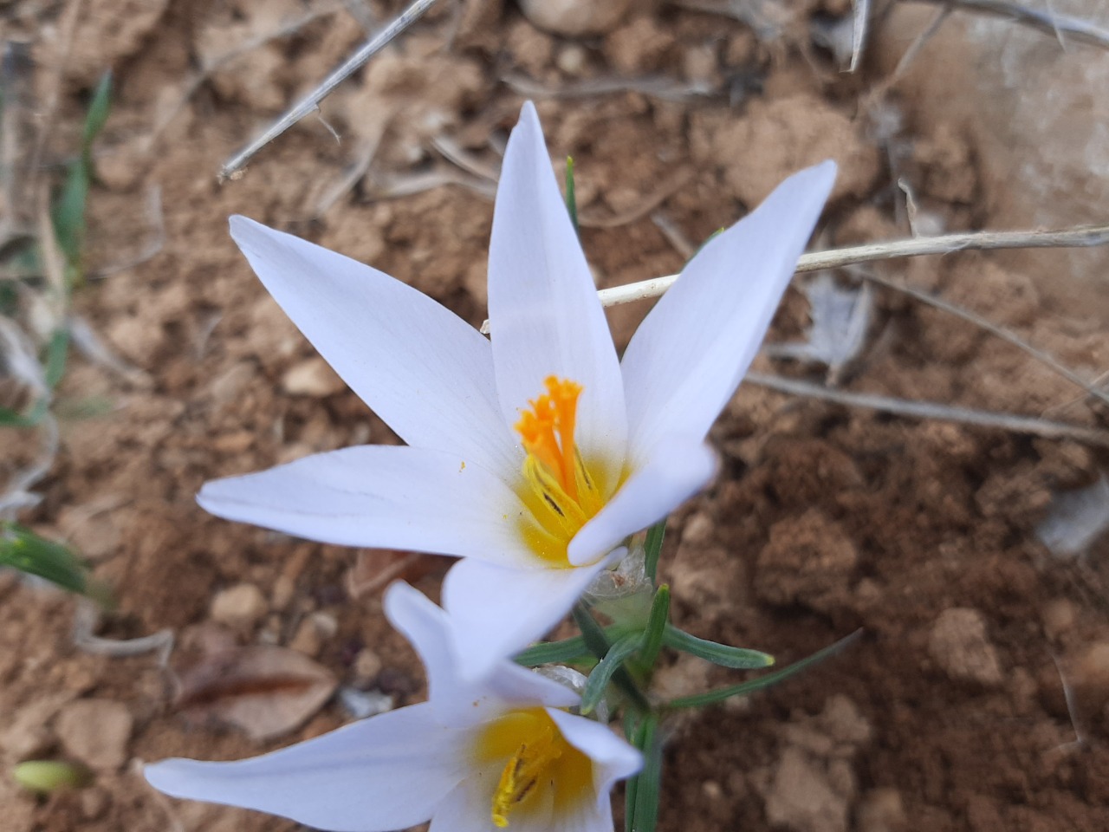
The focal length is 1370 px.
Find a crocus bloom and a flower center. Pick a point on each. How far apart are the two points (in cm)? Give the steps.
Crocus bloom: at (518, 400), depth ~ 11.1 cm
Flower center: at (555, 470), depth ~ 10.8 cm
Difference across the image ~ 0.6 cm
Depth difference = 11.1 - 10.8 = 0.3 cm
Distance = sqrt(difference across the image**2 + depth difference**2) = sqrt(0.6**2 + 0.3**2) = 0.7 cm
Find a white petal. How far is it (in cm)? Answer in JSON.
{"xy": [549, 302], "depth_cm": 11.0}
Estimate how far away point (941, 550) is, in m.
0.132
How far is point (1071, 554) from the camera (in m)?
0.130
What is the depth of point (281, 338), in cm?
15.8
